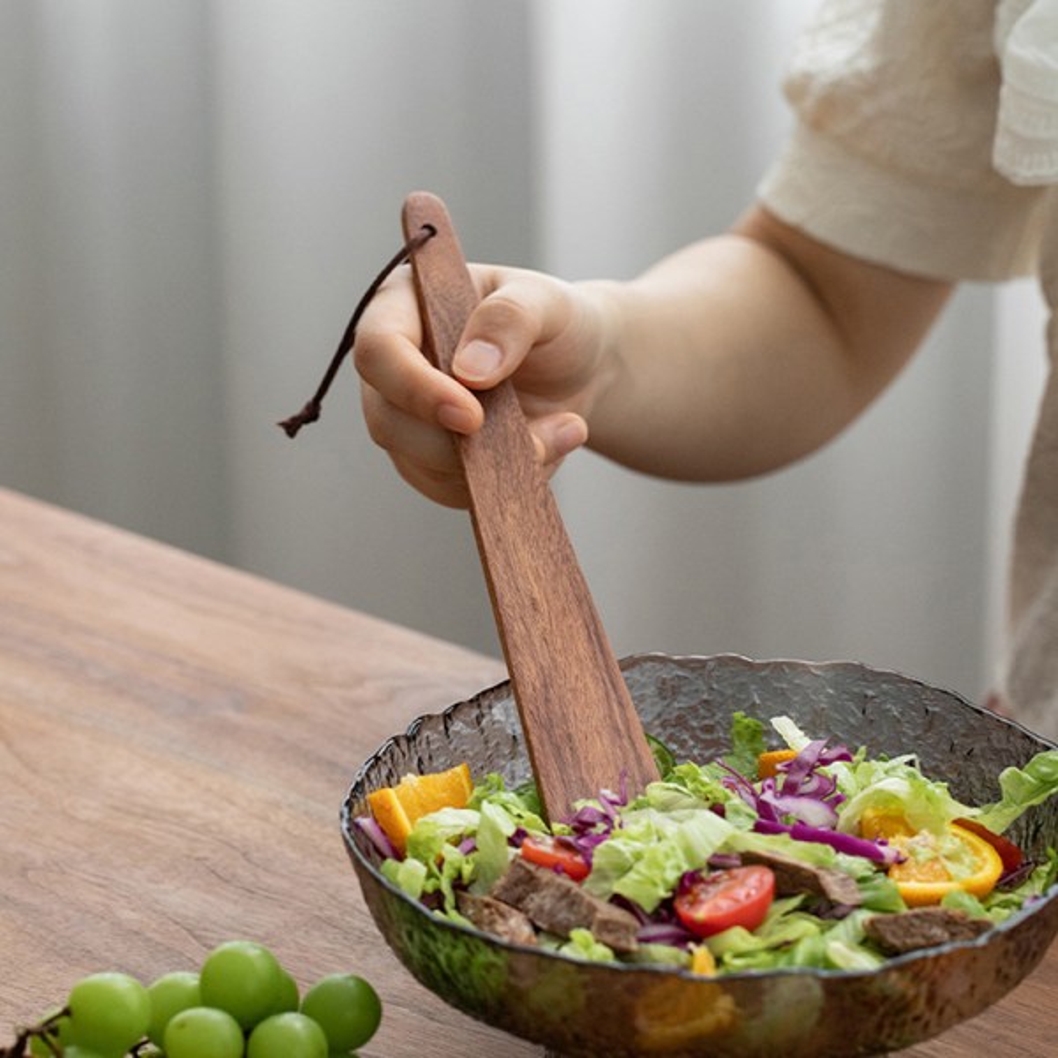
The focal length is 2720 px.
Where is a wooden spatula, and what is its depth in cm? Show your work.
Pixel: (529, 563)
Edges: (418, 193), (598, 790)
Apparent span = sqrt((598 - 418)^2 + (790 - 193)^2) = 624 px
Actual span ≈ 24.8 cm
Distance = focal length * actual span / apparent span = 2720 * 24.8 / 624 = 108.1 cm
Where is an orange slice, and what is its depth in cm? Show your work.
Pixel: (938, 877)
Edges: (893, 879), (1002, 859)
Apparent span = sqrt((1002 - 893)^2 + (879 - 859)^2) = 111 px
Actual span ≈ 3.9 cm
Distance = focal length * actual span / apparent span = 2720 * 3.9 / 111 = 95.6 cm
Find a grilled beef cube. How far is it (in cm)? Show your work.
Pixel: (565, 905)
Edges: (501, 879), (635, 940)
Apparent span = sqrt((635 - 501)^2 + (940 - 879)^2) = 147 px
Actual span ≈ 4.9 cm
Distance = focal length * actual span / apparent span = 2720 * 4.9 / 147 = 90.7 cm
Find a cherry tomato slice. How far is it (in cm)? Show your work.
Pixel: (727, 900)
Edges: (678, 916), (774, 884)
Apparent span = sqrt((774 - 678)^2 + (916 - 884)^2) = 101 px
Actual span ≈ 3.4 cm
Distance = focal length * actual span / apparent span = 2720 * 3.4 / 101 = 91.6 cm
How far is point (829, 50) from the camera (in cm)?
162.9
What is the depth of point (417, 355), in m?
1.138
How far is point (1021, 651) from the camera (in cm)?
162.9
